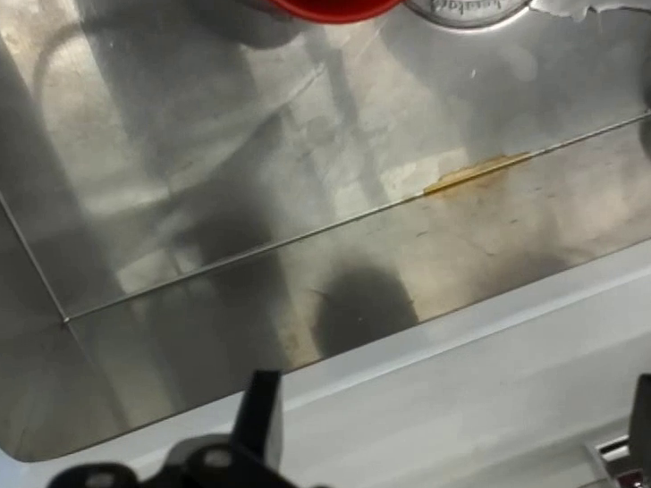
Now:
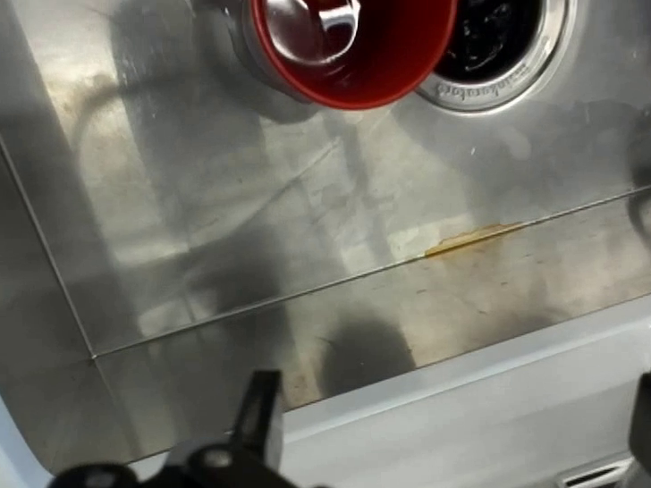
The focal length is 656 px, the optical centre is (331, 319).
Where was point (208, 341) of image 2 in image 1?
[196, 296]
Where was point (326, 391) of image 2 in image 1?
[323, 350]
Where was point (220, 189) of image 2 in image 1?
[193, 127]
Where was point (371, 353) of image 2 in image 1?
[369, 306]
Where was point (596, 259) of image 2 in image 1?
[610, 191]
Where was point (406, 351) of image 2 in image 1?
[407, 303]
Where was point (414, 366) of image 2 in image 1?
[418, 319]
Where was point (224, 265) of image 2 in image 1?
[204, 213]
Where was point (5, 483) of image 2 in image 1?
out of view
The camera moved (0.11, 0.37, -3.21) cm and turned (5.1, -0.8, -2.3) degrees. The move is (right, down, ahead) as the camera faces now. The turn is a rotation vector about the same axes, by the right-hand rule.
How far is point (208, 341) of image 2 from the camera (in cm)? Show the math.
In image 1: (196, 296)
Lens distortion: small
Corrected for the turn = (196, 296) rotated by (-5.1, 0.8, 2.3) degrees = (205, 349)
Shift in y = 349 − 341 = 8 px, too small to triangulate
Depth ≈ 39.1 cm
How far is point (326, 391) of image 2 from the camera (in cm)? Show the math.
In image 1: (323, 350)
Lens distortion: small
Corrected for the turn = (323, 350) rotated by (-5.1, 0.8, 2.3) degrees = (330, 409)
Shift in y = 409 − 391 = 18 px
Pixels from centre = 409 − 319 = 90 px
Depth = (focal length × move down − pixels from centre × move ahead) / shift = (656 × 0.37 − 90 × (-3.21)) / 18 = (242.72 − (-288.9)) / 18 = 531.62 / 18 = 29.5 cm
